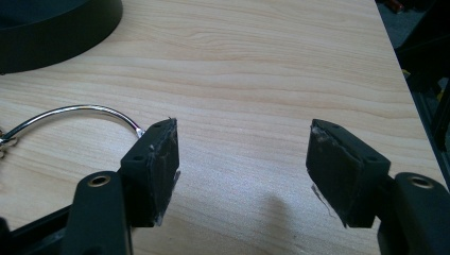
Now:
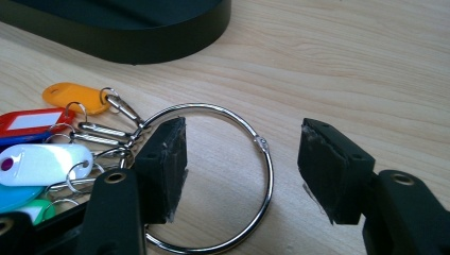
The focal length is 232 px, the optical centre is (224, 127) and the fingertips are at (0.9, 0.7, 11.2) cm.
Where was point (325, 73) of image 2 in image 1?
[218, 59]
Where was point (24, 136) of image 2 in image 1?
out of view
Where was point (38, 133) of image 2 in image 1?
out of view
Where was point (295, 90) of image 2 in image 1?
[187, 79]
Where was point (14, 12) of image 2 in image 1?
out of view
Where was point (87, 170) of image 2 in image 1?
out of view
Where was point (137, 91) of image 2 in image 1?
[3, 103]
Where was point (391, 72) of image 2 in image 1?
[282, 51]
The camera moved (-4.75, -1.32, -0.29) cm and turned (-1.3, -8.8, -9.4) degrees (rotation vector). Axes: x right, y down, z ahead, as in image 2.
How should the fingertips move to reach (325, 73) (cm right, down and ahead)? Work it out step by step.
Same point in image 1: (218, 59)
Lens distortion: small
With the camera's turn undone = (218, 59) rotated by (1.3, 8.8, 9.4) degrees = (266, 55)
Shift in x = 266 - 325 = -59 px
Pixels from centre = 266 - 224 = 42 px
Depth = (focal length * move right - pixels from centre * move ahead) / shift = (232 * (-4.75) - 42 * (-0.29)) / (-59) = (-1102 - (-12.18)) / (-59) = -1089.82 / (-59) = 18.5 cm
Right of the camera = (x - centre x) * depth / focal length = (325 - 224) * 18.5 / 232 = 8.1 cm
Down from the camera = (y - centre y) * depth / focal length = (73 - 127) * 18.5 / 232 = -4.3 cm
Offset = (right, down, depth) - fingertips = (8.1, -4.3, 18.5) - (0.9, 0.7, 11.2) = (7.2, -5.0, 7.3) cm
Would closing now pinch that exact spot? no
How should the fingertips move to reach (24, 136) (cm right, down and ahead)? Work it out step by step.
Same point in image 1: out of view, so can't triangulate
Estimated depth: about 13.2 cm
Right of the camera = (x - centre x) * depth / focal length = (24 - 224) * 13.2 / 232 = -11.4 cm
Down from the camera = (y - centre y) * depth / focal length = (136 - 127) * 13.2 / 232 = 0.5 cm
Offset = (right, down, depth) - fingertips = (-11.4, 0.5, 13.2) - (0.9, 0.7, 11.2) = (-12.3, -0.2, 2.0) cm
Would closing now pinch that exact spot? no
